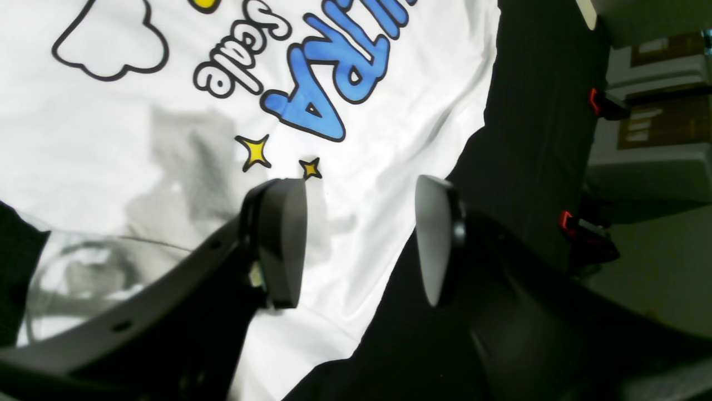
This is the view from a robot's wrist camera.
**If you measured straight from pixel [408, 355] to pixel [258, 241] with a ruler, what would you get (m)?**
0.287 m

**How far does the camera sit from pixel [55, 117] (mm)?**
151 mm

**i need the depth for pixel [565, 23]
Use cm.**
51.6 cm

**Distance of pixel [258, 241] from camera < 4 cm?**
no

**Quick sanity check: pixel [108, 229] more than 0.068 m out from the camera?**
yes

